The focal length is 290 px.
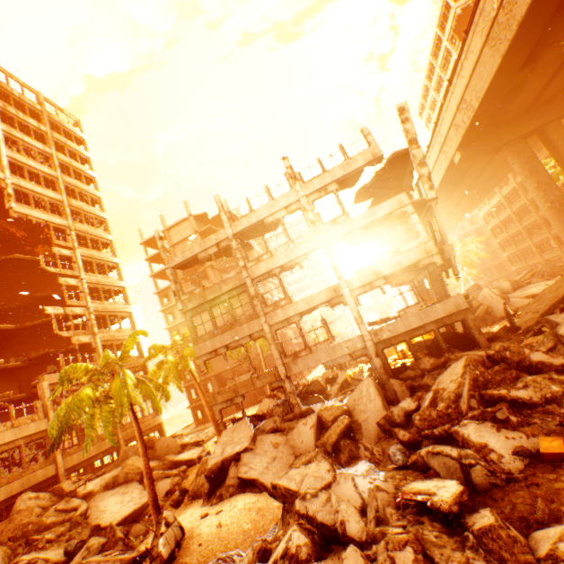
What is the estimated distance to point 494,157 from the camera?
105 ft

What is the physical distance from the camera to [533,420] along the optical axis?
6942mm

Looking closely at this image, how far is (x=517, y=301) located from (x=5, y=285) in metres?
48.0

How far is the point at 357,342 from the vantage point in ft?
49.9

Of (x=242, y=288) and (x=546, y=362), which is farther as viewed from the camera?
(x=242, y=288)

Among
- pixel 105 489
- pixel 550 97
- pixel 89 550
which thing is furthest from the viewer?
pixel 550 97

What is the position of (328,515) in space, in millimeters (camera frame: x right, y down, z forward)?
(848, 4256, 5253)

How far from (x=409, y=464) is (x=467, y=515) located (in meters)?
2.82

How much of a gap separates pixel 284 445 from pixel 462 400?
8.12 meters

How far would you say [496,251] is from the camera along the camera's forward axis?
66.4 metres

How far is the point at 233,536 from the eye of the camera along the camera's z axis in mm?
9092

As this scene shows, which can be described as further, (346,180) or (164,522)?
(346,180)

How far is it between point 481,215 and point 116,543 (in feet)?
228

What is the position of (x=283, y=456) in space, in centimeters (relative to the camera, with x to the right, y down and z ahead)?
(7, 769, 1267)

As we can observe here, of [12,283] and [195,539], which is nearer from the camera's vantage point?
[195,539]

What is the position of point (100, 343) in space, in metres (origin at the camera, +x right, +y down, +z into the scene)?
(-16.63, 5.63, 26.27)

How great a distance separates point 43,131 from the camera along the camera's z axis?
3118 cm

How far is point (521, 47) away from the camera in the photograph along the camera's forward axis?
1687 cm

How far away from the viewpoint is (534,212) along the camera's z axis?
42.7 metres

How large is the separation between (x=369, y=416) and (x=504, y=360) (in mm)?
5535

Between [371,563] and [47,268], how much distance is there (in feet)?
99.9

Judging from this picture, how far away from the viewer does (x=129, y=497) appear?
15.7m

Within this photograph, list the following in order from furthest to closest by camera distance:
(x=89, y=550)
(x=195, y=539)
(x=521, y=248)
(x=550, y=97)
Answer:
(x=521, y=248), (x=550, y=97), (x=89, y=550), (x=195, y=539)
